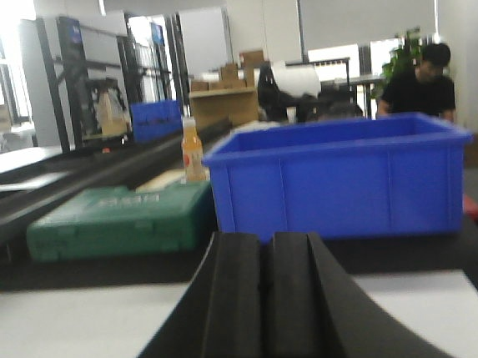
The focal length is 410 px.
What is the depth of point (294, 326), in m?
0.082
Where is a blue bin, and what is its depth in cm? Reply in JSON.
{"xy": [362, 177], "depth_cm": 73.3}
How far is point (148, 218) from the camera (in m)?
0.795
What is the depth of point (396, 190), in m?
0.730
